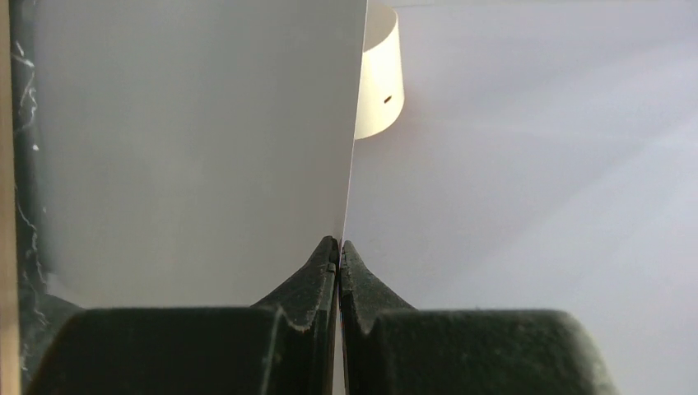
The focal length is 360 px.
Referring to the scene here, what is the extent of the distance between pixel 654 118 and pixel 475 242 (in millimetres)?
404

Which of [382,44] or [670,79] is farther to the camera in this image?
[670,79]

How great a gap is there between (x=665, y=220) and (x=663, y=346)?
0.253m

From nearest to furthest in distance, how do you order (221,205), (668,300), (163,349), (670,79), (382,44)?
(163,349) → (221,205) → (382,44) → (670,79) → (668,300)

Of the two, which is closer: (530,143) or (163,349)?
(163,349)

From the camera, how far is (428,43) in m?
0.770

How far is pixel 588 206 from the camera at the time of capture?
0.715 meters

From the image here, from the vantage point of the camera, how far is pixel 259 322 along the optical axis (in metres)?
0.033

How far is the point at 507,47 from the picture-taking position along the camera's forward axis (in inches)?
28.33

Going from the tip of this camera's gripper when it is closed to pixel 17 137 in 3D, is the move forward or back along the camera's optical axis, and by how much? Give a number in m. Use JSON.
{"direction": "forward", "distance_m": 0.168}

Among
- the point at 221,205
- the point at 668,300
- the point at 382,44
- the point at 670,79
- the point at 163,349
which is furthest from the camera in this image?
the point at 668,300

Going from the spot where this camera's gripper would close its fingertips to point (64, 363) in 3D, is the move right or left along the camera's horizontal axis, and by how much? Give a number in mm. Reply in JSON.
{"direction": "left", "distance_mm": 22}

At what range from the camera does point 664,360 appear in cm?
69.8

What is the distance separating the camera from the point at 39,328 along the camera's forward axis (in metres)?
0.347

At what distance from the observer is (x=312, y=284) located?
92 millimetres

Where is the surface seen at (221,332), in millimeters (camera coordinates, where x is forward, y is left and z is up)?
(32, 11, -12)

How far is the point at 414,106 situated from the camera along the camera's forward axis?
2.635ft

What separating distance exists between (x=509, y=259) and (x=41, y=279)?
0.803 metres

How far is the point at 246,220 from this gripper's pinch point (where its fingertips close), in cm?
9.0

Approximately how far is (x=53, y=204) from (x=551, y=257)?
841 mm

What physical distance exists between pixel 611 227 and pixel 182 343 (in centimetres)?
87.3

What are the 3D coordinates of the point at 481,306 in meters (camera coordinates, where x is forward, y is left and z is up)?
(0.827, -0.325, -0.247)

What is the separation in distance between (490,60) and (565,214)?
35.6cm

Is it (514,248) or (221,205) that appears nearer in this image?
(221,205)

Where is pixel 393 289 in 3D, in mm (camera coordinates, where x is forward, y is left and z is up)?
(897, -129, -223)

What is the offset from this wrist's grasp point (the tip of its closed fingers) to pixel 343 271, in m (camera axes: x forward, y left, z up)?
(-0.046, -0.003, -0.003)

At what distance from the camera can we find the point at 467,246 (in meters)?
0.817
